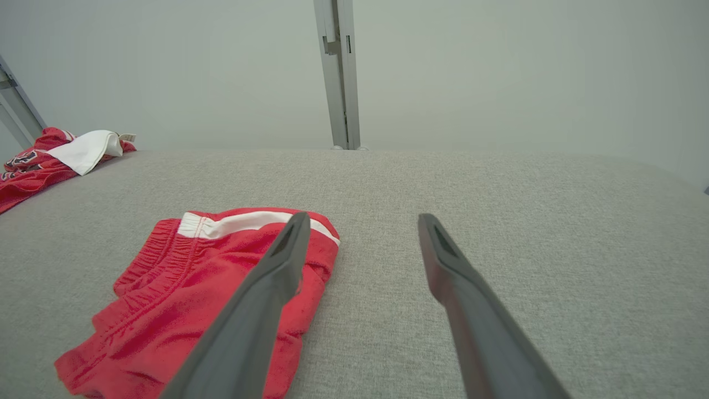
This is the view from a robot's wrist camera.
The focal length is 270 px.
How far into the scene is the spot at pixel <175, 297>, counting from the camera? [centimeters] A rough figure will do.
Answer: I'd estimate 16 cm.
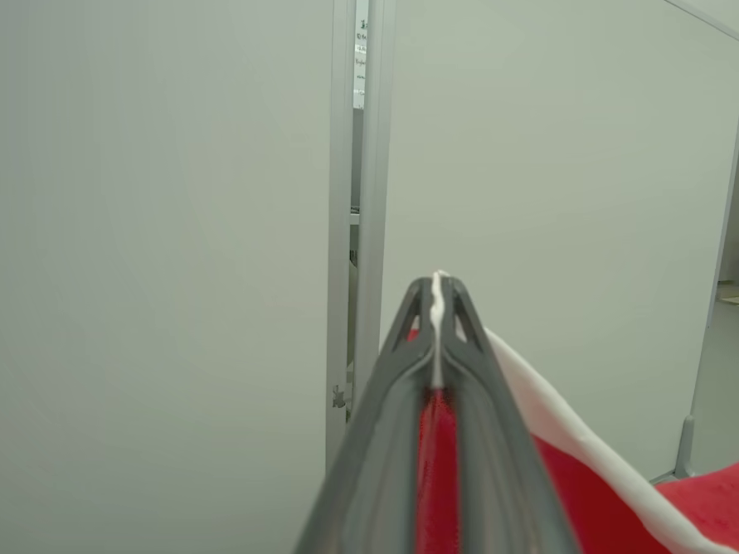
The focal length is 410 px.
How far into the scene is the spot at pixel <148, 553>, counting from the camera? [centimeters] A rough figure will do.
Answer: I'd estimate 57 cm.
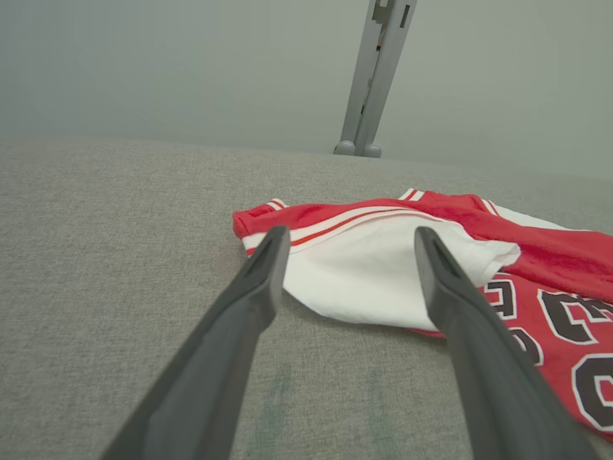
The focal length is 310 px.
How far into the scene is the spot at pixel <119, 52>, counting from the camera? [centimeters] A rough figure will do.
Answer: I'd estimate 49 cm.
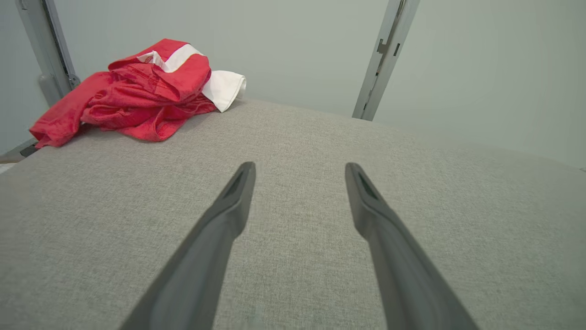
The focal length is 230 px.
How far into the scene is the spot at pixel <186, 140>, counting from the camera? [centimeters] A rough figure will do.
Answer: I'd estimate 30 cm.
